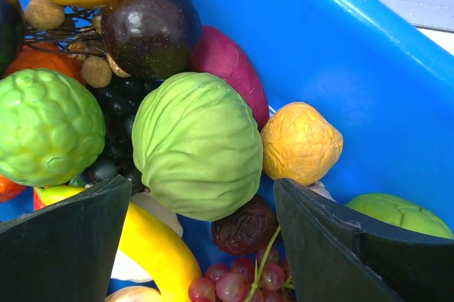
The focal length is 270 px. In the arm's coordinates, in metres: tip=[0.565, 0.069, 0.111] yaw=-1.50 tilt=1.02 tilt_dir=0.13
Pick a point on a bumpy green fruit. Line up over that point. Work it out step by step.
Bumpy green fruit: at (39, 125)
Spot straight below the gripper: (200, 182)
Gap right in the image ≈ -0.082 m
Gap up in the image ≈ 0.029 m
Image right, in the arm's axes = (cos(yaw), sin(yaw)) = (cos(-1.50), sin(-1.50)) = (0.071, -0.997)
Image up, in the arm's axes = (-sin(yaw), cos(yaw)) = (0.997, 0.071)
Move = gap right × image right + gap up × image up = -0.082 × (0.071, -0.997) + 0.029 × (0.997, 0.071) = (0.023, 0.084) m
Target = tip + move = (0.565, 0.069) + (0.023, 0.084) = (0.588, 0.153) m
Distance to move = √(0.023² + 0.084²) = 0.087 m
Lined up already (within 0.02 m)? 0.087 ≥ 0.02, so no
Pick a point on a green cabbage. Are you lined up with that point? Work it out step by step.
Green cabbage: at (197, 138)
Spot straight below the gripper: (200, 182)
Gap right in the image ≈ -0.001 m
Gap up in the image ≈ 0.023 m
Image right, in the arm's axes = (cos(yaw), sin(yaw)) = (cos(-1.50), sin(-1.50)) = (0.071, -0.997)
Image up, in the arm's axes = (-sin(yaw), cos(yaw)) = (0.997, 0.071)
Move = gap right × image right + gap up × image up = -0.001 × (0.071, -0.997) + 0.023 × (0.997, 0.071) = (0.023, 0.003) m
Target = tip + move = (0.565, 0.069) + (0.023, 0.003) = (0.588, 0.072) m
Distance to move = √(0.023² + 0.003²) = 0.023 m
Lined up (within 0.02 m)? 0.023 ≥ 0.02, so no
